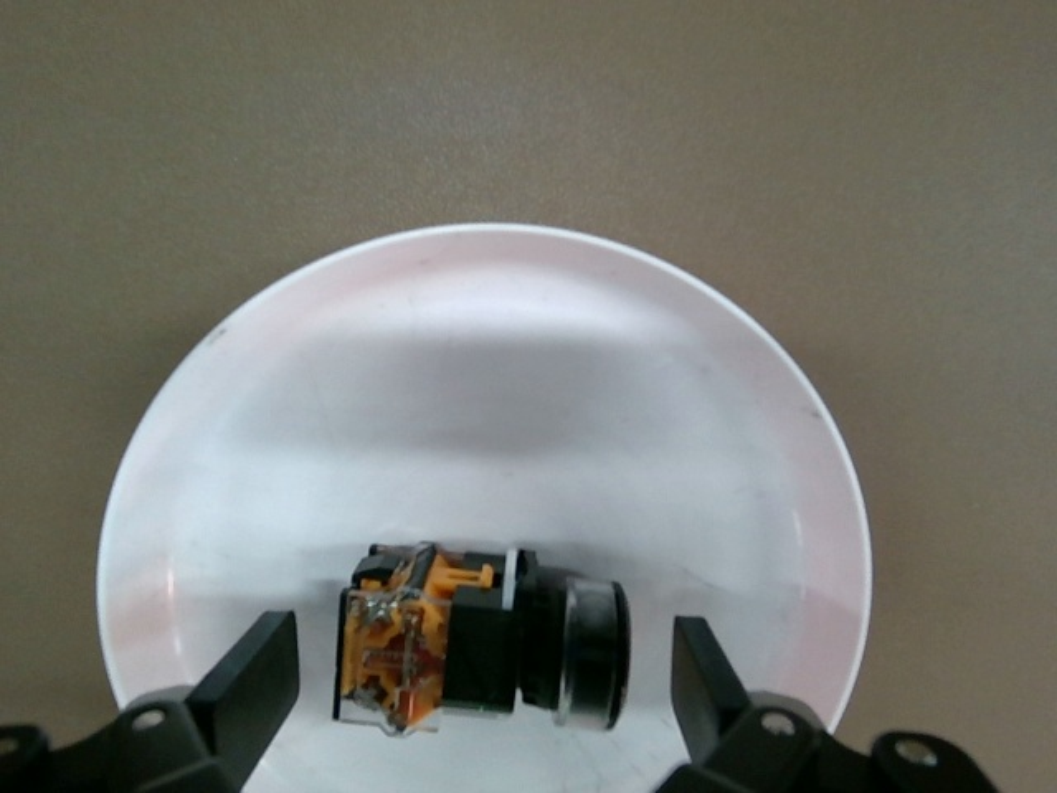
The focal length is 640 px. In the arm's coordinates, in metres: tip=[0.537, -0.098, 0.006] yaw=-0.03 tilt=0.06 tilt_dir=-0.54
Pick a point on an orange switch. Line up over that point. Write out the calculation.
Orange switch: at (479, 636)
Where the gripper would land: (490, 632)
Error right in the image ≈ -0.002 m
Error up in the image ≈ 0.009 m
Image right, in the arm's axes = (cos(yaw), sin(yaw)) = (cos(-0.03), sin(-0.03)) = (1.000, -0.030)
Image up, in the arm's axes = (-sin(yaw), cos(yaw)) = (0.030, 1.000)
Move = error right * image right + error up * image up = -0.002 * (1.000, -0.030) + 0.009 * (0.030, 1.000) = (-0.002, 0.009) m
New position = tip + move = (0.537, -0.098) + (-0.002, 0.009) = (0.535, -0.089) m
Distance to move = sqrt((-0.002)^2 + 0.009^2) = 0.009 m
Lined up to begin with (within 0.02 m)? 0.009 < 0.02, so yes
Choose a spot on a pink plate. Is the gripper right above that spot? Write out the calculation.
Pink plate: at (496, 347)
Where the gripper would land: (490, 632)
Error right in the image ≈ 0.002 m
Error up in the image ≈ 0.073 m
Image right, in the arm's axes = (cos(yaw), sin(yaw)) = (cos(-0.03), sin(-0.03)) = (1.000, -0.030)
Image up, in the arm's axes = (-sin(yaw), cos(yaw)) = (0.030, 1.000)
Move = error right * image right + error up * image up = 0.002 * (1.000, -0.030) + 0.073 * (0.030, 1.000) = (0.004, 0.073) m
New position = tip + move = (0.537, -0.098) + (0.004, 0.073) = (0.541, -0.025) m
Distance to move = sqrt(0.004^2 + 0.073^2) = 0.073 m
Lined up (within 0.02 m)? 0.073 >= 0.02, so no
